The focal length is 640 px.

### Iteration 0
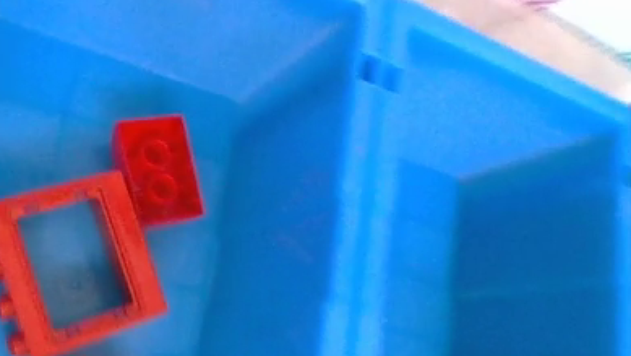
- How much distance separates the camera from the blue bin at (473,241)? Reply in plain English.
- Somewhere near 36.8 centimeters.

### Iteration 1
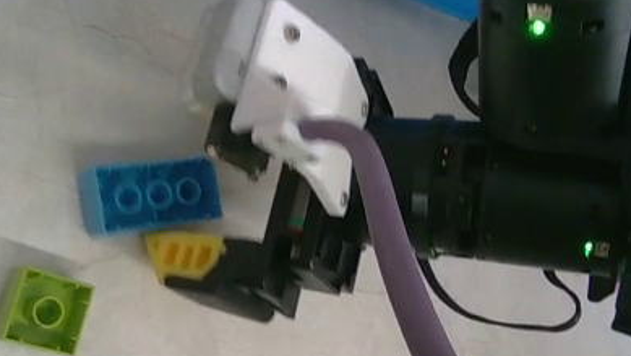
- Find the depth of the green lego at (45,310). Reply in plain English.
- Approximately 27.1 centimeters.
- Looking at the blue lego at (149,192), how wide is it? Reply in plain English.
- Looks like 3.2 centimeters.
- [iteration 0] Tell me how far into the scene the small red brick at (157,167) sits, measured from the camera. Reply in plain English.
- The small red brick at (157,167) sits about 28.5 centimeters away.
